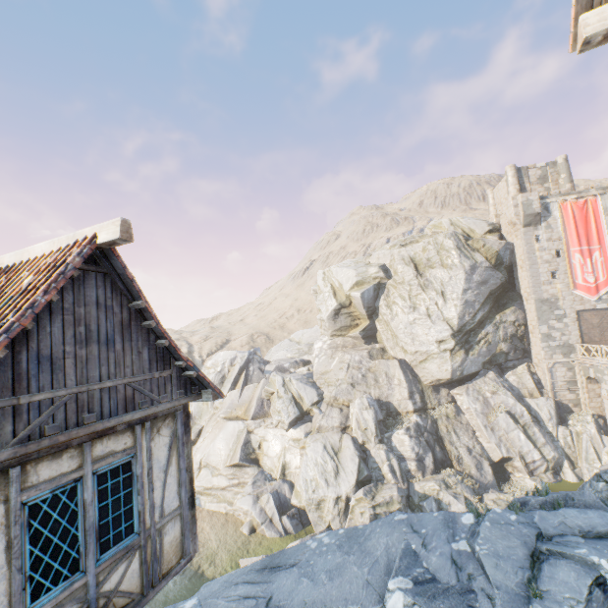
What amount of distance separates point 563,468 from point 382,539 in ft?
86.8

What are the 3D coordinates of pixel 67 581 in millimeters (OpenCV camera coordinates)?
(-3171, 3732, 4196)

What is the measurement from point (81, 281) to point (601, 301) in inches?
1404

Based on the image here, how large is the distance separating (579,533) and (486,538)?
5.52 feet

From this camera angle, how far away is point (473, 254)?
2975cm

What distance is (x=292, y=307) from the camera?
68.1 m

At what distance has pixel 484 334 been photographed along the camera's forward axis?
28239 mm

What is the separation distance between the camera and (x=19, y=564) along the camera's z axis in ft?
12.3

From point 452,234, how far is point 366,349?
14.2m

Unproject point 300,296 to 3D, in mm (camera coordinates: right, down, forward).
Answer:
(-849, -1736, 72862)

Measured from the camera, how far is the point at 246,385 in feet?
107

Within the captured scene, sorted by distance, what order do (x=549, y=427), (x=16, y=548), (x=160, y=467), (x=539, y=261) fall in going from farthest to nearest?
(x=539, y=261) → (x=549, y=427) → (x=160, y=467) → (x=16, y=548)

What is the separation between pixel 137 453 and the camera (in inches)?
211

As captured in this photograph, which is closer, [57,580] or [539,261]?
[57,580]

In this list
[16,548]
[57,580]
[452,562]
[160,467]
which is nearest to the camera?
[16,548]

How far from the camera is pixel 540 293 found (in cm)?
2724

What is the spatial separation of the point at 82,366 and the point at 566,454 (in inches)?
1261

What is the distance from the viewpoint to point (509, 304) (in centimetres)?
2943

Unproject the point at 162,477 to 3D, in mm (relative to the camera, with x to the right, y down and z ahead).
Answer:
(-2600, 3209, 5772)

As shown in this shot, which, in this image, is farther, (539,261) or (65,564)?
(539,261)

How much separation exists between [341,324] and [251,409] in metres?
13.1

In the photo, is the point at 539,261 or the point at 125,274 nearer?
the point at 125,274

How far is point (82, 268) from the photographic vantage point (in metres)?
4.78
